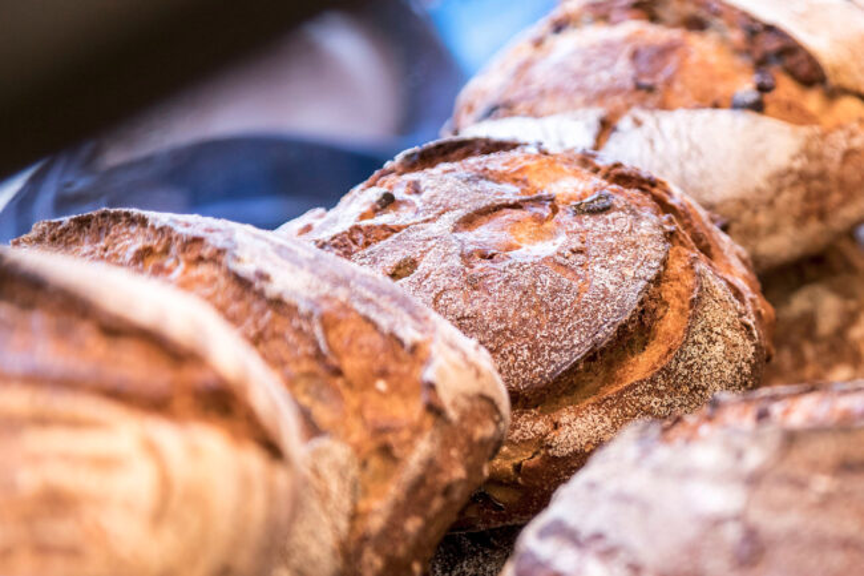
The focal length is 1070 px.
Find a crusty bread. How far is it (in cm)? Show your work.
Position in the image: (557, 294)
Opposite edges: (358, 186), (749, 386)
Span in the image = √((749 - 358)² + (386 - 186)²) = 439 px
Physical span ≈ 18.0 cm
Depth = focal length · physical span / span in the image = 1070 · 18.0 / 439 = 43.9 cm
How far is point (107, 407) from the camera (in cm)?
27.6
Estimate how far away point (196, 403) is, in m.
0.284
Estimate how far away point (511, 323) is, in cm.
41.9
